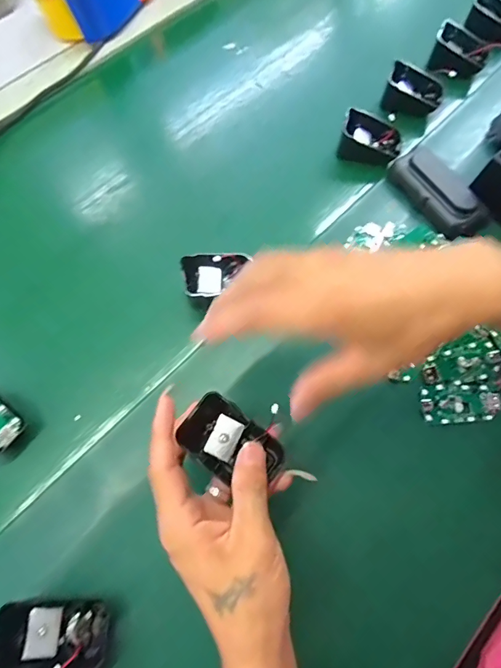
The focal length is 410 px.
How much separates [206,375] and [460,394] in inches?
8.60

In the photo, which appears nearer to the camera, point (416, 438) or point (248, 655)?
point (248, 655)

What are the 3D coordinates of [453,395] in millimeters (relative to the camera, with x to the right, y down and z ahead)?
(174, 53, 353)

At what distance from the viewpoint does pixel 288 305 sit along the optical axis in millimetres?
226

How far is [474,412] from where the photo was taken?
349 mm

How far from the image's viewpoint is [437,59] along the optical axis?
50.4 cm

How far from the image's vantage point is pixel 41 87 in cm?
51.5

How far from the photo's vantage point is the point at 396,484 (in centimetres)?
34.1

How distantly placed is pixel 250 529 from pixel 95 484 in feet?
0.549

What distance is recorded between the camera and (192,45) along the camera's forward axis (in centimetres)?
65.1

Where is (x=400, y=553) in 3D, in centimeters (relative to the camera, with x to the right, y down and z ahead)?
(11.6, 16.9, 32.1)

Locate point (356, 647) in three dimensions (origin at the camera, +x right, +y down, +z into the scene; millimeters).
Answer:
(72, 213, 285)

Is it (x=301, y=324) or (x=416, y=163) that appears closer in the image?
(x=301, y=324)

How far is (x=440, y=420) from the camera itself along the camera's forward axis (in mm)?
349

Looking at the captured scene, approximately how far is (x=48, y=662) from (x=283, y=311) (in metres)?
0.278

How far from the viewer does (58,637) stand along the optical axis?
0.284 m

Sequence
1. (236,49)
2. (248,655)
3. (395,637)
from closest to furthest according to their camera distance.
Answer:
1. (248,655)
2. (395,637)
3. (236,49)

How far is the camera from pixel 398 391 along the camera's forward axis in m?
0.359

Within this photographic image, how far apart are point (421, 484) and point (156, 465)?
221 millimetres

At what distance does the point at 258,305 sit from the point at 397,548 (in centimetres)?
23.3

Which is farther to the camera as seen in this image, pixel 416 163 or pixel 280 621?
pixel 416 163

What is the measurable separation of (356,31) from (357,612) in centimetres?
128.1

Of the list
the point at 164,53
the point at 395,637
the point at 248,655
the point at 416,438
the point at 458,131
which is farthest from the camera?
the point at 164,53
